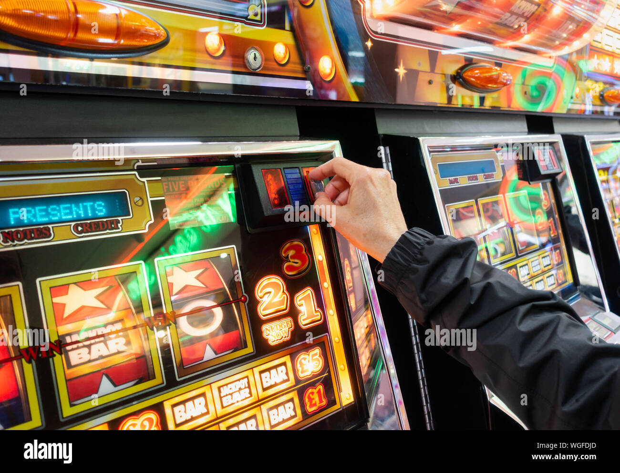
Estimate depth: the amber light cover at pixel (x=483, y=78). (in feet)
4.1 ft
